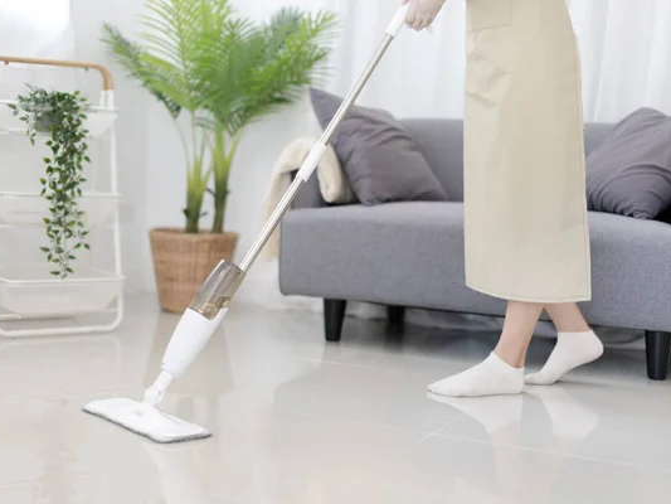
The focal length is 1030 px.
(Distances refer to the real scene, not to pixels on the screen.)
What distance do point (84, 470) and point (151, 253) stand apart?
82.8 inches

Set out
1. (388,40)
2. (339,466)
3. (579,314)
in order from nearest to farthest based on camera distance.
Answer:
1. (339,466)
2. (388,40)
3. (579,314)

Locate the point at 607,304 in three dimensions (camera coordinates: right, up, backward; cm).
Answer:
(66, -13, -252)

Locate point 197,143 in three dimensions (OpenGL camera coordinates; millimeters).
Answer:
(-517, 406, -3837)

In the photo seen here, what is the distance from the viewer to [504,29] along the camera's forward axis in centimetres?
210

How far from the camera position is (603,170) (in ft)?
9.35

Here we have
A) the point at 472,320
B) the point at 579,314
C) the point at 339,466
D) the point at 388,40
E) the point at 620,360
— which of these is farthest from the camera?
the point at 472,320

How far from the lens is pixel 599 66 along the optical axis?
3.23 metres

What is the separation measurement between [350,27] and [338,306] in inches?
44.1

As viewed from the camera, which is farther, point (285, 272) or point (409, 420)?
point (285, 272)

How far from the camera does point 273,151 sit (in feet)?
12.1

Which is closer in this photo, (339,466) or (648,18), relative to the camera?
(339,466)

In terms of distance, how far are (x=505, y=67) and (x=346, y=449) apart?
86 cm

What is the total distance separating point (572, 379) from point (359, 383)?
1.80 ft

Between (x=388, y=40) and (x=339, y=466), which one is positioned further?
(x=388, y=40)

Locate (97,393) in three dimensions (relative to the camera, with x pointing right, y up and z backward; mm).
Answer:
(-490, -291, -2115)

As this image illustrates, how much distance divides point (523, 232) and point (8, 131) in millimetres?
1544

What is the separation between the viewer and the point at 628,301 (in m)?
2.49

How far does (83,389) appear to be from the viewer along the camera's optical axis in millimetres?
2150

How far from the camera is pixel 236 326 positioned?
125 inches

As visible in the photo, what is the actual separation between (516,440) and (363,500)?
1.62 feet

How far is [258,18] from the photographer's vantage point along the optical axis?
3703 mm

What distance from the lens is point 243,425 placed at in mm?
1884
